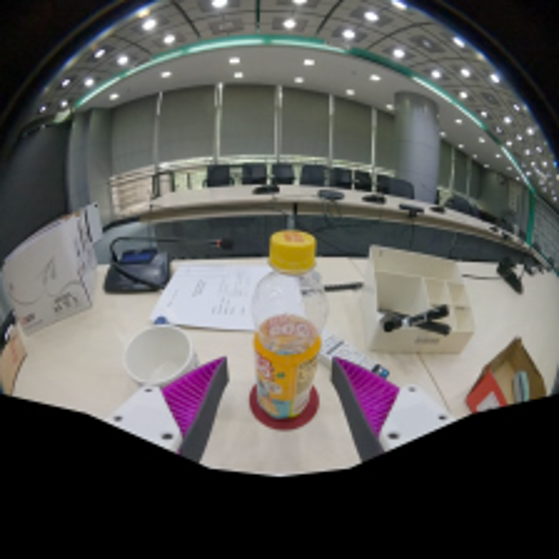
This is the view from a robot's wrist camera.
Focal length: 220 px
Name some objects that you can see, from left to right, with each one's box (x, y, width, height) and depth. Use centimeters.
1. white cup: [125, 324, 75, 63]; 26.3 cm
2. white paper document: [150, 265, 122, 67]; 42.3 cm
3. black office chair: [205, 165, 30, 22]; 402.5 cm
4. black office chair: [242, 162, 25, 23]; 423.7 cm
5. red round coaster: [250, 384, 69, 45]; 22.1 cm
6. plastic bottle: [252, 230, 75, 189]; 14.3 cm
7. black office chair: [272, 162, 22, 23]; 451.3 cm
8. black office chair: [299, 165, 28, 22]; 446.5 cm
9. black office chair: [329, 167, 23, 23]; 482.2 cm
10. black office chair: [354, 170, 18, 22]; 519.2 cm
11. white desk organizer: [362, 247, 112, 107]; 35.7 cm
12. black office chair: [377, 175, 37, 25]; 540.6 cm

